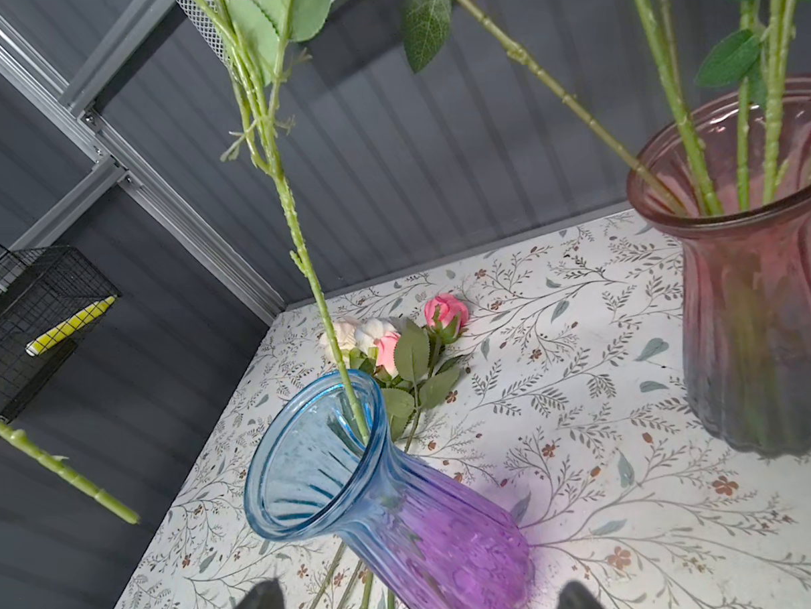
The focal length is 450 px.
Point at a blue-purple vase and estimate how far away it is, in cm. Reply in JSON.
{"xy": [391, 508], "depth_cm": 26.2}
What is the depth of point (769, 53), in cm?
21.3
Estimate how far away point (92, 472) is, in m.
0.712
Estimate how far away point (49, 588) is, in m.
0.654
